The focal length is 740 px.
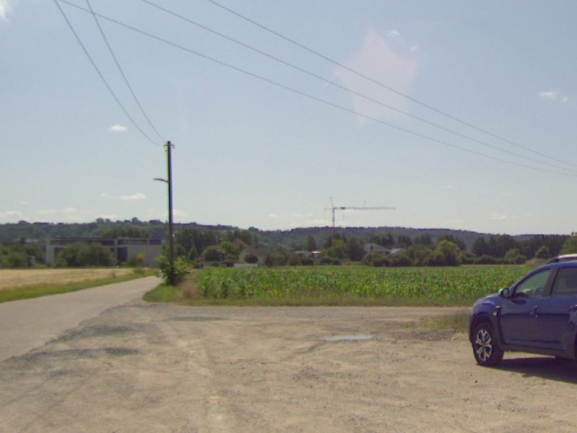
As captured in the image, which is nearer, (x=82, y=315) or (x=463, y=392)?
(x=463, y=392)

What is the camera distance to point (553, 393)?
7.83 m

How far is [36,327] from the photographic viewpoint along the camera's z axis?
59.1ft

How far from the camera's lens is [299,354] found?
40.9 feet

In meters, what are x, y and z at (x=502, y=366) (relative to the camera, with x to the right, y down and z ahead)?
(3.10, 2.10, 10.32)

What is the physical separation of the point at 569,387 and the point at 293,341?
265 inches

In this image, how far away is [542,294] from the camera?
976 cm

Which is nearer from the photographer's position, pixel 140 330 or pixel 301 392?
pixel 301 392

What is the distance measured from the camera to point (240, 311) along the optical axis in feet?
72.2

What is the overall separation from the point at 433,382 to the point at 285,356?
135 inches

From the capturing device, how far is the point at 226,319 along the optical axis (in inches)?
762

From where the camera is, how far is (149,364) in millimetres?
11684

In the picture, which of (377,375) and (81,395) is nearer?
(81,395)

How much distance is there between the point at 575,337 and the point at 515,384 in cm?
134

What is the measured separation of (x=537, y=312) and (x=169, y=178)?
126ft

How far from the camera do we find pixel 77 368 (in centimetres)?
1125

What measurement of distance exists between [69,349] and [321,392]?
20.4 feet

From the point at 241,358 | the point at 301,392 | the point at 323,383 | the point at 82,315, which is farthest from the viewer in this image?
the point at 82,315

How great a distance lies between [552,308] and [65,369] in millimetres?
6885

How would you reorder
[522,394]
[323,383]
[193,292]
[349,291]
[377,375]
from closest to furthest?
1. [522,394]
2. [323,383]
3. [377,375]
4. [349,291]
5. [193,292]

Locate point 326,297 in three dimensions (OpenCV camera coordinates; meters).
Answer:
(1.30, 2.66, 25.55)

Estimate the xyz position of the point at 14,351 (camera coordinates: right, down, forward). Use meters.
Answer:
(-4.35, 2.16, 13.34)

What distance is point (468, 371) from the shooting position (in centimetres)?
1000
